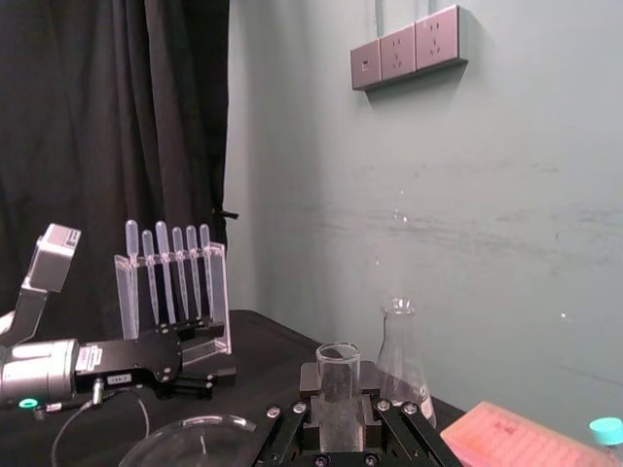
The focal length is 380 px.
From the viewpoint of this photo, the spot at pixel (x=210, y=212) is 102.2 cm away.
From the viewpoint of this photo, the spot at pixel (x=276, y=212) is 123.6 cm away.
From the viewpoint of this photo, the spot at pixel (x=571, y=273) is 59.6 cm away.
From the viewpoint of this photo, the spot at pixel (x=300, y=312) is 120.6 cm away.
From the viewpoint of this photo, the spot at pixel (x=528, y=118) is 61.9 cm away.
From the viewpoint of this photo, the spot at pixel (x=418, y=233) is 81.7 cm away.
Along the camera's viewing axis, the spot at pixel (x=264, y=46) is 117.8 cm out.
